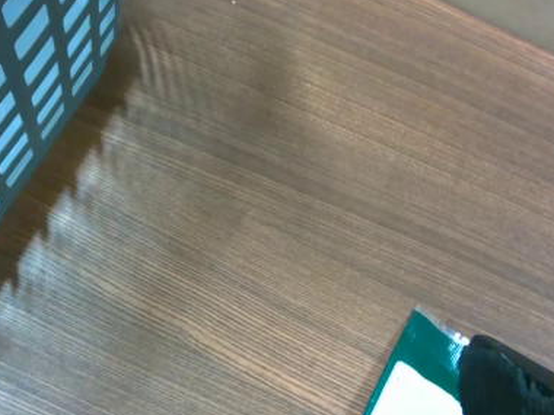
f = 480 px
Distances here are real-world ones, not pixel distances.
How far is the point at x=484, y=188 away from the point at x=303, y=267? Approximately 16.9 cm
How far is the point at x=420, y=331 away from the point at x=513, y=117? Approximately 21.5 cm
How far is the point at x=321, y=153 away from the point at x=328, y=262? Approximately 8.8 cm
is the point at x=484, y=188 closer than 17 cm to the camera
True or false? False
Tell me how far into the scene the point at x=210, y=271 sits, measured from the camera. Approximately 32.8 cm
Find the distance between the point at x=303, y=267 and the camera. Approximately 34.5 cm
